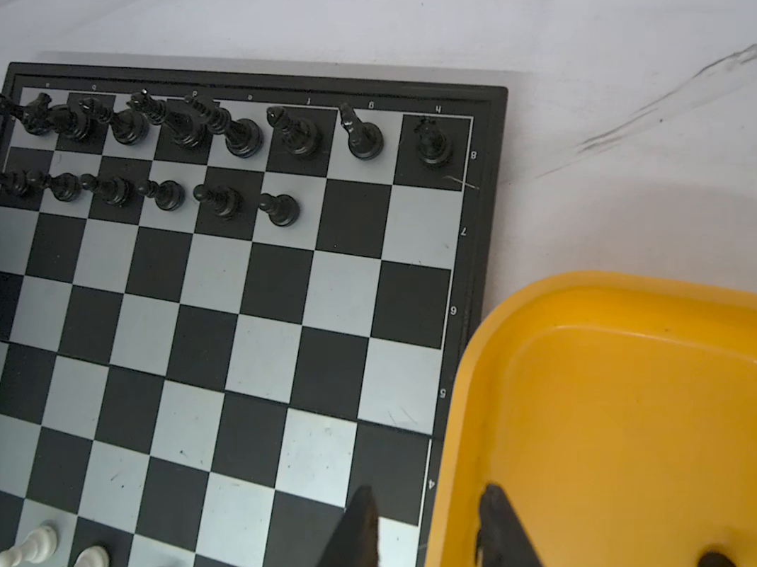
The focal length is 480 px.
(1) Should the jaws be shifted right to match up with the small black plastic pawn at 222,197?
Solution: no
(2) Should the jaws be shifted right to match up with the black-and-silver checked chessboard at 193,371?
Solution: no
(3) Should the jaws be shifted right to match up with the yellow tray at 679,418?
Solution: yes
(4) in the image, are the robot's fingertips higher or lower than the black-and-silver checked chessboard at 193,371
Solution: lower
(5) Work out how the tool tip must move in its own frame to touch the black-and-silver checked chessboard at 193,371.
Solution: left: 11.6 cm, down: 7.9 cm, forward: 13.0 cm
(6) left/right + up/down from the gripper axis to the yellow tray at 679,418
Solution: right: 11.6 cm, down: 7.3 cm
